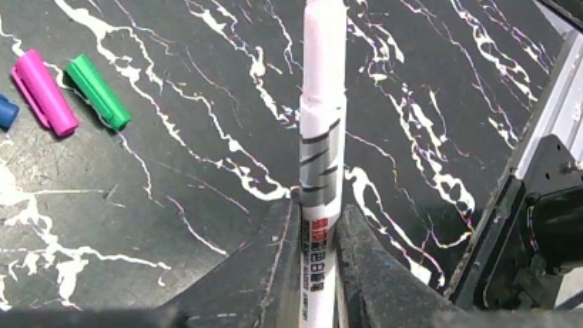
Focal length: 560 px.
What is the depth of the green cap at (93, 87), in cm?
26.7
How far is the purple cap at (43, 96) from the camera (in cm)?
25.9
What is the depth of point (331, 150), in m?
0.12
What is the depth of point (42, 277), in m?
0.25
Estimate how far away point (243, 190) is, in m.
0.32
